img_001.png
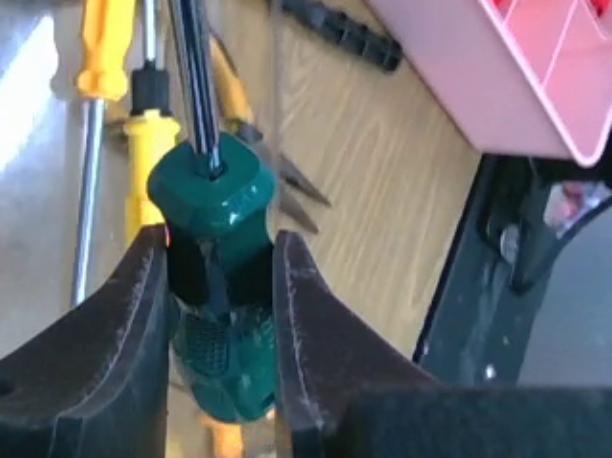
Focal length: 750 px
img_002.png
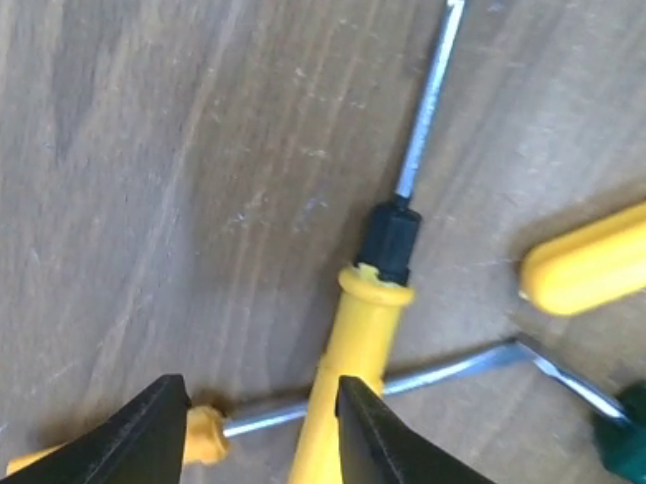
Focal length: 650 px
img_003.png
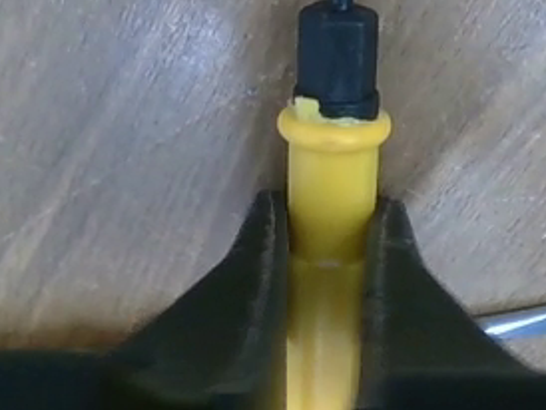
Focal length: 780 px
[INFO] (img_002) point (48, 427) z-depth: 19.4cm
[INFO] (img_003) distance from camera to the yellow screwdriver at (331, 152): 12.8cm
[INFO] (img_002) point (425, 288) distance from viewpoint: 17.4cm
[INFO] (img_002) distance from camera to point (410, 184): 16.3cm
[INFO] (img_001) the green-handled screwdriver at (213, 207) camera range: 12.3cm
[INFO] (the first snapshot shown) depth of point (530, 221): 59.5cm
